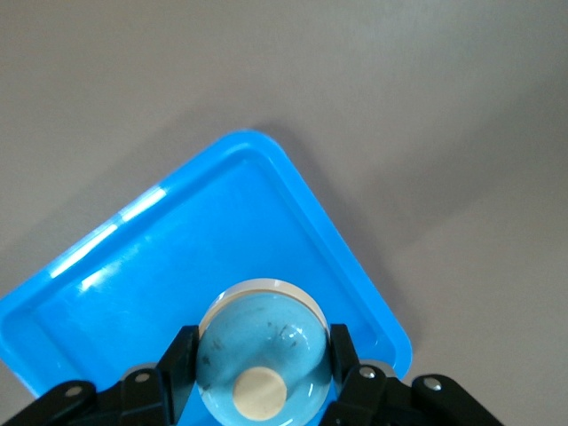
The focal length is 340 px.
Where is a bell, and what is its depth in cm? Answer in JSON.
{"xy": [262, 355], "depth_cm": 13.0}
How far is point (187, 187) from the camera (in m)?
0.286
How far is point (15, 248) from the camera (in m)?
0.329
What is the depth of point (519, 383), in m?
0.332
